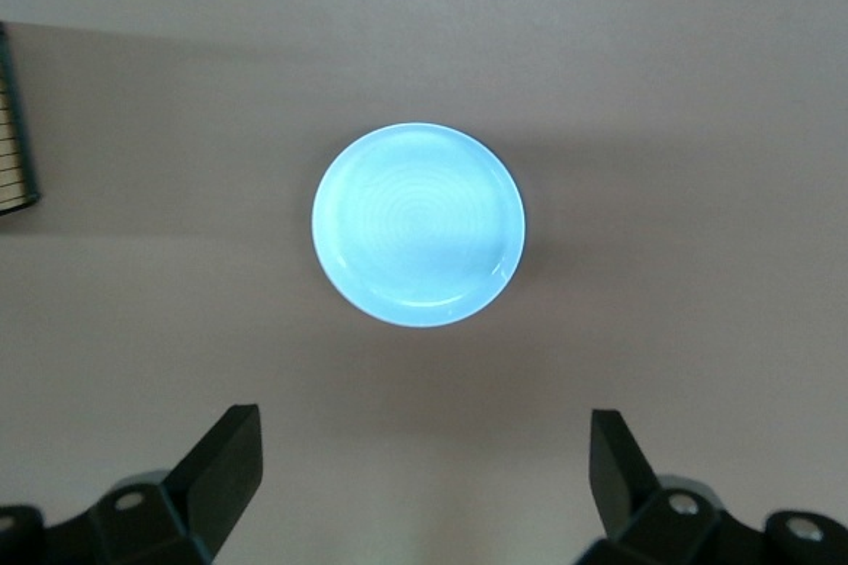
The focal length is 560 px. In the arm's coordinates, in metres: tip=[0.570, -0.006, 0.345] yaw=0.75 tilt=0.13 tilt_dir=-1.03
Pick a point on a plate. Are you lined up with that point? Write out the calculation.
Plate: at (417, 209)
Where the gripper would land: (462, 191)
Error right in the picture ≈ -0.041 m
Error up in the picture ≈ -0.016 m
Picture right, in the arm's axes = (cos(yaw), sin(yaw)) = (cos(0.75), sin(0.75)) = (0.732, 0.682)
Picture up, in the arm's axes = (-sin(yaw), cos(yaw)) = (-0.682, 0.732)
Move = error right · picture right + error up · picture up = -0.041 · (0.732, 0.682) + (-0.016) · (-0.682, 0.732) = (-0.019, -0.040) m
Goal = tip + move = (0.570, -0.006) + (-0.019, -0.040) = (0.551, -0.046) m
Length of the move = √((-0.019)² + (-0.040)²) = 0.044 m
Lined up (within 0.02 m)? 0.044 ≥ 0.02, so no
